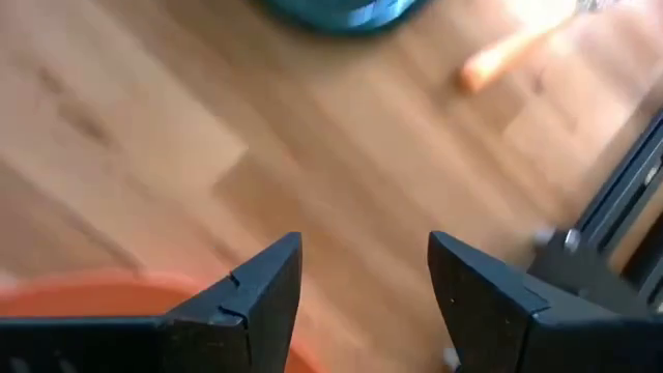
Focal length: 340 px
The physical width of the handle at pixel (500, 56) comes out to 0.018m.
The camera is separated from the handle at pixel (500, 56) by 0.232m.
